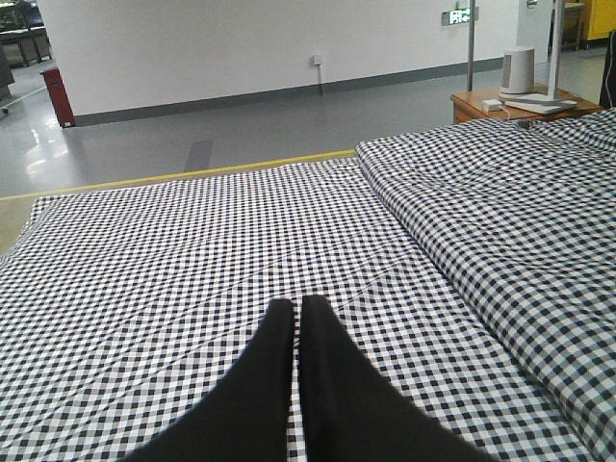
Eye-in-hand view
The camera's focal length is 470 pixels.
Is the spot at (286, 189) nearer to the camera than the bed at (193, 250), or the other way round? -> the bed at (193, 250)
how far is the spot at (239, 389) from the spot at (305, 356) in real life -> 2.5 centimetres
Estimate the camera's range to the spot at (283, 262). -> 102.1 centimetres
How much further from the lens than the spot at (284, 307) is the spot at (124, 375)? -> 66.2 centimetres
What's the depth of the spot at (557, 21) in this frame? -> 166.6 centimetres
